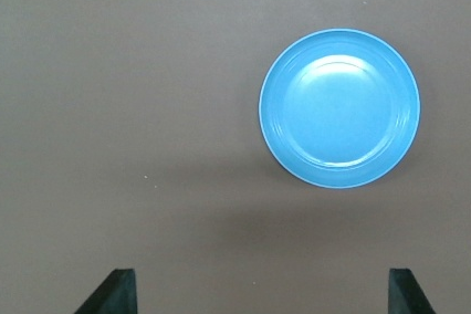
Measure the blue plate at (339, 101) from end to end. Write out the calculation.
True size ≈ 19.8 cm
Edges: (259, 108), (419, 108)
Size in the image = 419 - 259 = 160 px
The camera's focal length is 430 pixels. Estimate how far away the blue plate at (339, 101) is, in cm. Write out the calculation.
Distance = focal length * true size / size in the image = 430 * 19.8 / 160 = 53.2 cm
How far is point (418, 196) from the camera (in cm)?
56.4
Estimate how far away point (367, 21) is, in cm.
54.3
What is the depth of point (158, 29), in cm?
54.1
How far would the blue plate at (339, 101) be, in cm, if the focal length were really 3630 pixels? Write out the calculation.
Distance = focal length * true size / size in the image = 3630 * 19.8 / 160 = 449.2 cm
